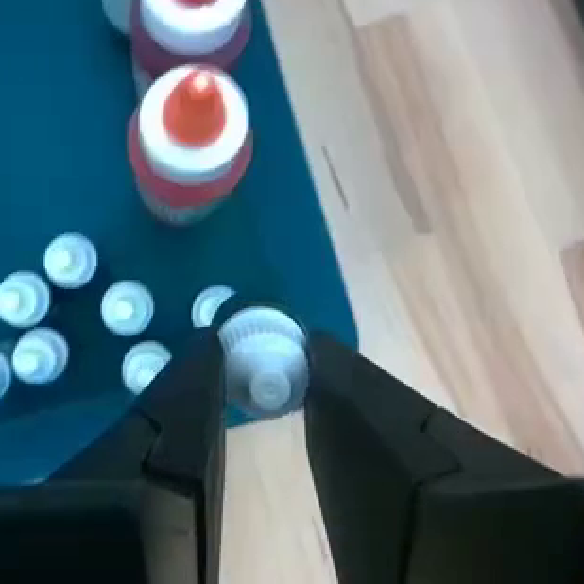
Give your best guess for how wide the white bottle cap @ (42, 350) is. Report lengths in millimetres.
18 mm
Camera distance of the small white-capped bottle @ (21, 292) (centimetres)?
20.8 cm
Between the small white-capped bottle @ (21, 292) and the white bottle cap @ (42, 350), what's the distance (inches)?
0.8 in
